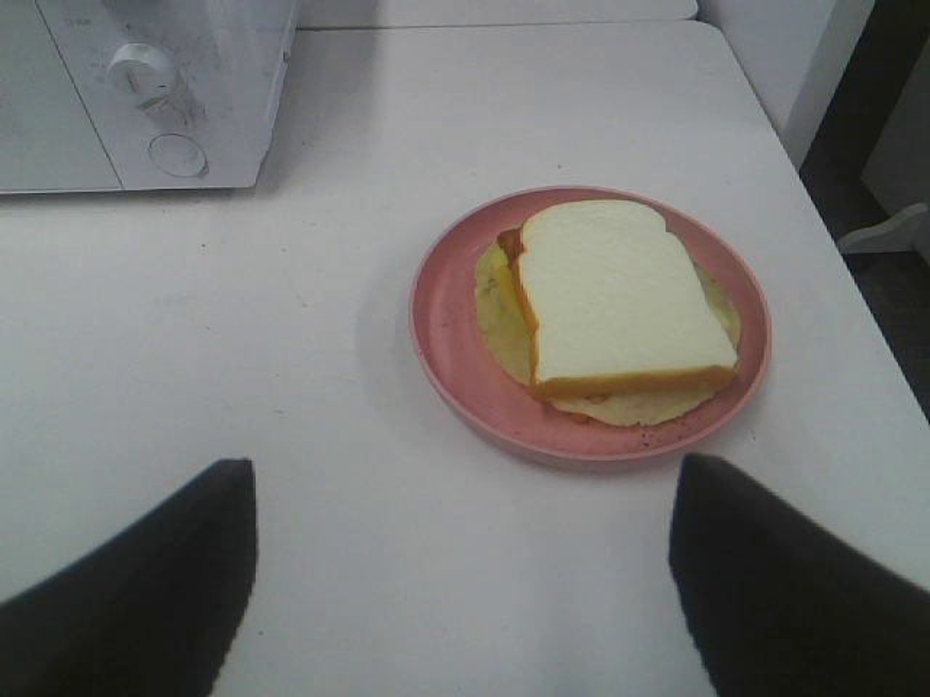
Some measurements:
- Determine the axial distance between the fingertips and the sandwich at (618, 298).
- Around 27.7 cm to go.
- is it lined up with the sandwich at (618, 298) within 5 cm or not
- Nope.
